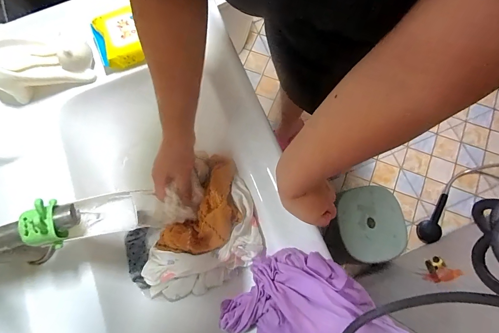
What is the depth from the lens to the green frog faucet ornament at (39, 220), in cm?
34.8
